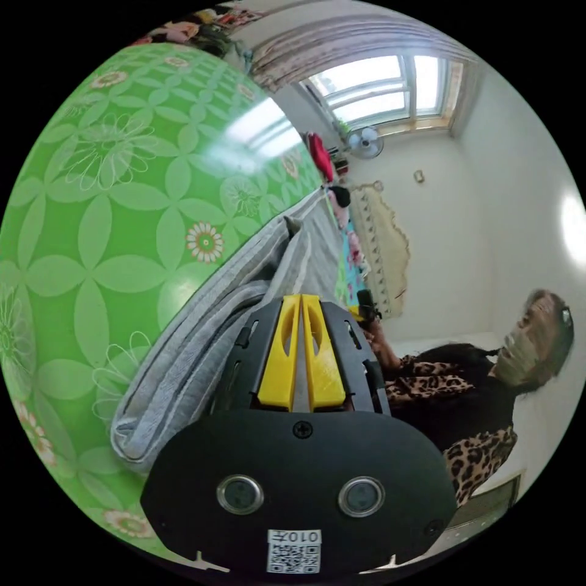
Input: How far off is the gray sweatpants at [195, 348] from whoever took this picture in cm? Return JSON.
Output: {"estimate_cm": 15.1}
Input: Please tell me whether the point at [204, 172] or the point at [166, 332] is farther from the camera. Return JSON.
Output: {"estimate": "point at [204, 172]"}
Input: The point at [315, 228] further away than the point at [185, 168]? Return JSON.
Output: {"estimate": true}
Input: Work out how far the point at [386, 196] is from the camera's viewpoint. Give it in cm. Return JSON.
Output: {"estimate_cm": 265.5}
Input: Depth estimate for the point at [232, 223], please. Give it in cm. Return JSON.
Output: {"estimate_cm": 25.7}
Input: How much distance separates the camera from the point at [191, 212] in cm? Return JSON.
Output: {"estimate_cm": 19.2}
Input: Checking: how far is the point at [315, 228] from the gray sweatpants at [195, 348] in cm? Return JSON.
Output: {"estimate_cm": 51.3}
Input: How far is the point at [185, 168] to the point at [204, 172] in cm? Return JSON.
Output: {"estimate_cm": 3.4}
